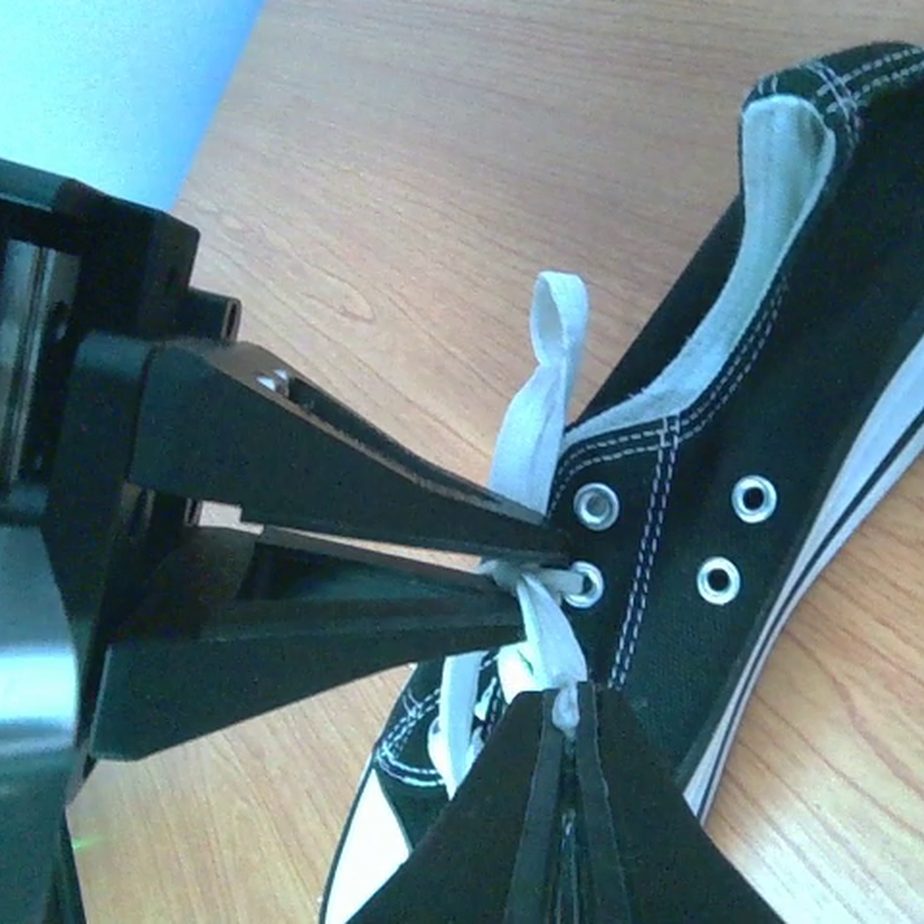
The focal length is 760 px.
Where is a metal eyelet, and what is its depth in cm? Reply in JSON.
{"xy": [718, 578], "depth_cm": 14.8}
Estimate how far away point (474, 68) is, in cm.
31.5
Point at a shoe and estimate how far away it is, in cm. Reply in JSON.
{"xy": [842, 307], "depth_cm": 14.1}
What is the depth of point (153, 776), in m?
0.354
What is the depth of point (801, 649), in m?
0.168
